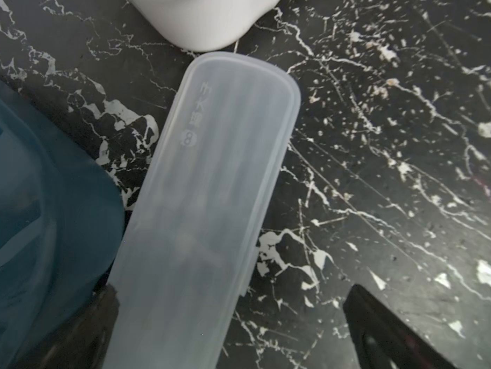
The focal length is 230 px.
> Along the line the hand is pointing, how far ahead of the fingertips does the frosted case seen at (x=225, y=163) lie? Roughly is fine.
7 centimeters or so.
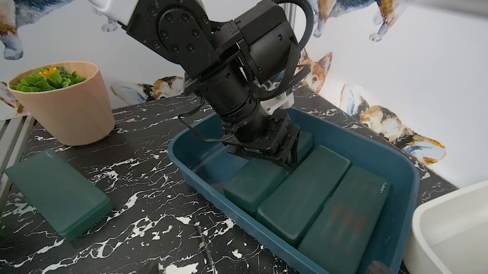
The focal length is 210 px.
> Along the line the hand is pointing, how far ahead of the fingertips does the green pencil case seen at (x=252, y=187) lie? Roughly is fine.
20 centimeters or so.
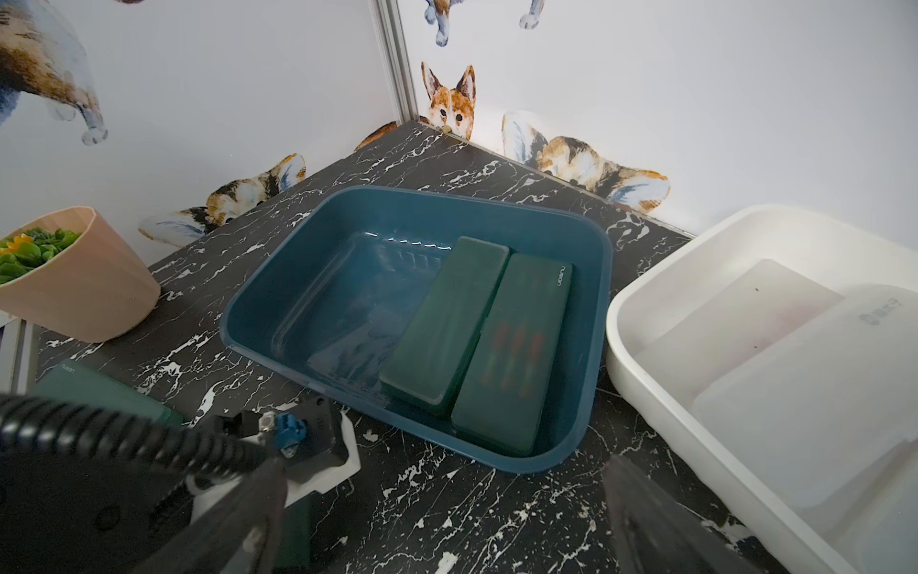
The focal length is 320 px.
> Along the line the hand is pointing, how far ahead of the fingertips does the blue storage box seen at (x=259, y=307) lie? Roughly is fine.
25 centimeters or so.
